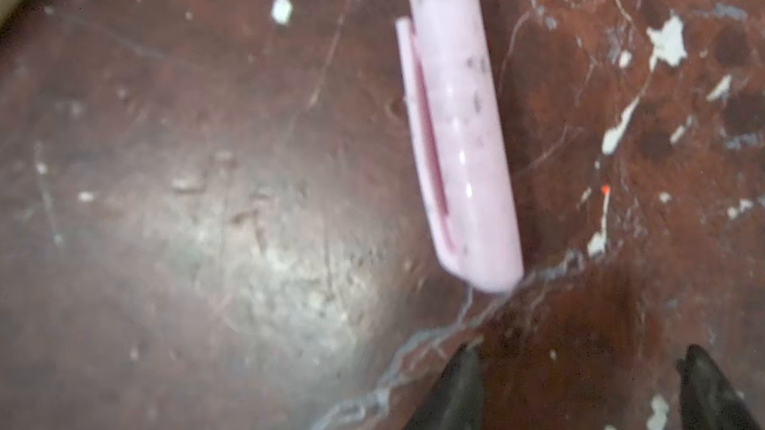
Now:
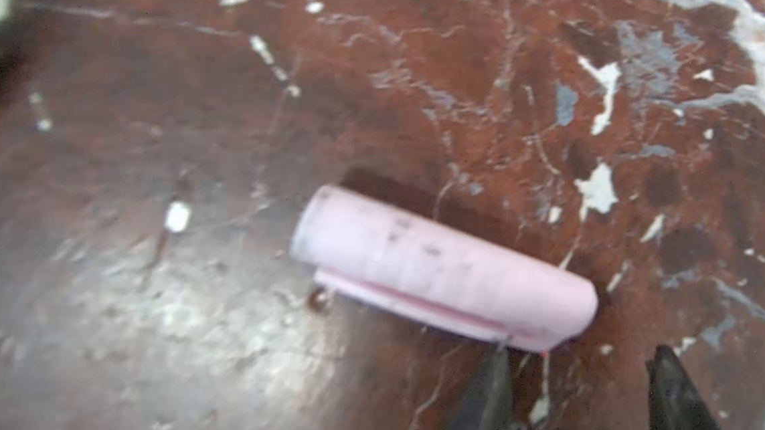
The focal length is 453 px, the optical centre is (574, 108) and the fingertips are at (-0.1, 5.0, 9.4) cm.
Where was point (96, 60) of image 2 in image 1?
out of view
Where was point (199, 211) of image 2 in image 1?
[300, 7]
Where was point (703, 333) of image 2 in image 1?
[760, 198]
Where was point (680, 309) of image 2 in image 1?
[740, 172]
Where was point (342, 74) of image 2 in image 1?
out of view
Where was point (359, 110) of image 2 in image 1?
out of view
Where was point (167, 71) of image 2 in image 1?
out of view
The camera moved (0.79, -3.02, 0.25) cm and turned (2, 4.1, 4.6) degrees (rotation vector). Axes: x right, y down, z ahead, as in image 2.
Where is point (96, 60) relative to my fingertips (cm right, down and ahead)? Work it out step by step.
In image 1: out of view, so can't triangulate
Depth by eye ≈ 8.4 cm
Right of the camera = (x - centre x) × depth / focal length = (96 - 574) × 8.4 / 453 = -8.9 cm
Down from the camera = (y - centre y) × depth / focal length = (60 - 108) × 8.4 / 453 = -0.9 cm
From the fingertips = (right, down, depth) - fingertips = (-8.9, -0.9, 8.4) - (-0.1, 5.0, 9.4) = (-8.8, -5.9, -1.0) cm
Between the fingers? no
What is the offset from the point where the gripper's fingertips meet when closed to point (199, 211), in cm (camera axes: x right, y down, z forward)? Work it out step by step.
In image 1: (300, 7)
Lens distortion: small
Without the rotation = (300, 7) rotated by (-2, -4.1, -4.6) degrees = (249, 43)
Shift in y = 43 - 211 = -168 px
Pixels from centre = 43 - 108 = -65 px
Depth = (focal length × move down - pixels from centre × move ahead) / shift = (453 × (-3.02) - (-65) × 0.25) / (-168) = (-1368.06 - (-16.25)) / (-168) = -1351.81 / (-168) = 8.0 cm
Right of the camera = (x - centre x) × depth / focal length = (199 - 574) × 8.0 / 453 = -6.6 cm
Down from the camera = (y - centre y) × depth / focal length = (211 - 108) × 8.0 / 453 = 1.8 cm
From the fingertips = (right, down, depth) - fingertips = (-6.6, 1.8, 8.0) - (-0.1, 5.0, 9.4) = (-6.5, -3.2, -1.4) cm
Between the fingers? no
